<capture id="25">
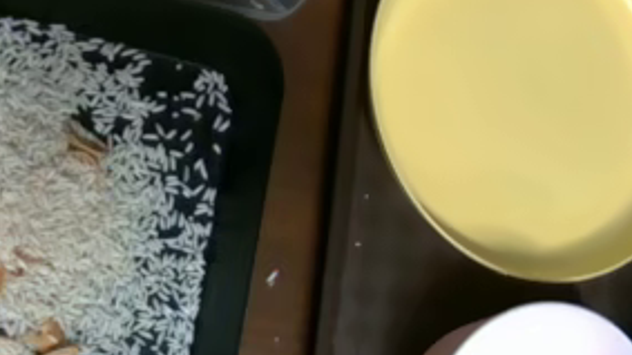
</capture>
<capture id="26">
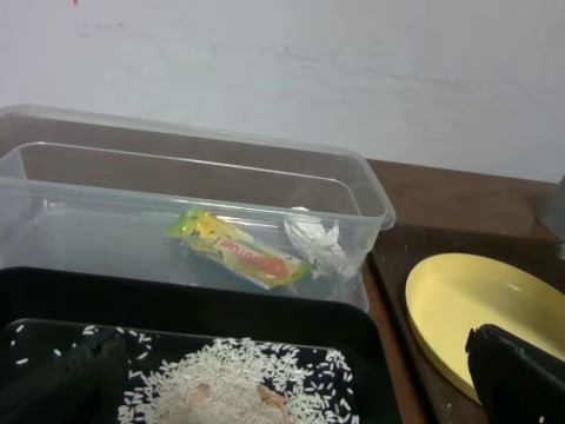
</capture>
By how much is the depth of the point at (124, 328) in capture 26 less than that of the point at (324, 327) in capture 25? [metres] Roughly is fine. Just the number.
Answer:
0.04
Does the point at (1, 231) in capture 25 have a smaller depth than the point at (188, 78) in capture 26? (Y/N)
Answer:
Y
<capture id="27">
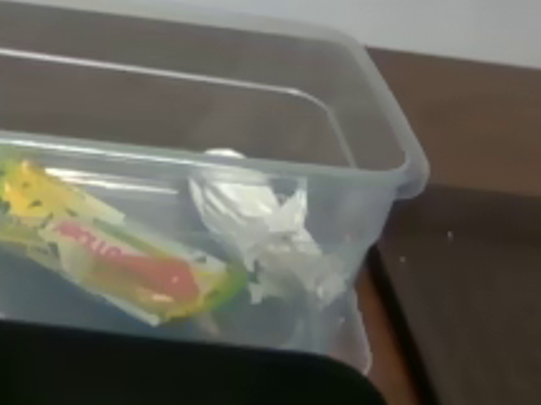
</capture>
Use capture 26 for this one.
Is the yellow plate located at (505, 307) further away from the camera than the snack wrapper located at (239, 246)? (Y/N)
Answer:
Y
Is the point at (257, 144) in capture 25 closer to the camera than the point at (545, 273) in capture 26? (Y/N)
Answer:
Y
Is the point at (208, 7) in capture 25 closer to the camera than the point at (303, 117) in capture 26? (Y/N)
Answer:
Y
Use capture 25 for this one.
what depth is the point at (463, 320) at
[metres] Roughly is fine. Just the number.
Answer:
0.35
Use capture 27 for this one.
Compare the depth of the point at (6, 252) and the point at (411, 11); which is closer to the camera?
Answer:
point at (6, 252)
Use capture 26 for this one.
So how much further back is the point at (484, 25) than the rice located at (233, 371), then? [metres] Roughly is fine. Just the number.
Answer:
0.28
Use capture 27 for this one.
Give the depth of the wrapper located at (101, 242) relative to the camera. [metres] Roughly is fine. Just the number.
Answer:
0.27
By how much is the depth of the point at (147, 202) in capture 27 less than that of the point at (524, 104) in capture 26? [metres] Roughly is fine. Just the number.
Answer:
0.34
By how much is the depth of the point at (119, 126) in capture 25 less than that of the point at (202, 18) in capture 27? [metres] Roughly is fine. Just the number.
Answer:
0.06
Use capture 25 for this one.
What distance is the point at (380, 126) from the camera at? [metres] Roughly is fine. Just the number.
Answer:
0.32
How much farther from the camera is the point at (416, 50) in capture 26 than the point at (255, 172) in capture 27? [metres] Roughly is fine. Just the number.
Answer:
0.29
